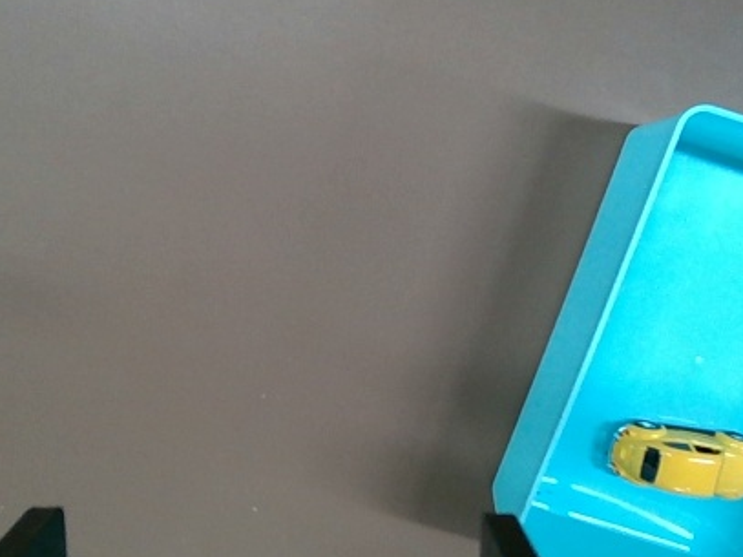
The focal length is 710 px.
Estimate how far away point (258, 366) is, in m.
0.546
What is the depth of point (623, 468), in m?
0.526
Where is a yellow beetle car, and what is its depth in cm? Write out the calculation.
Location: (689, 461)
Endpoints: (680, 494), (688, 427)
Span in pixels = √((688 − 680)² + (494 − 427)²) = 67 px
Actual span ≈ 4.9 cm
Distance from the camera = focal length × actual span / span in pixels = 710 × 4.9 / 67 = 51.9 cm
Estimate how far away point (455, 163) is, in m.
0.509
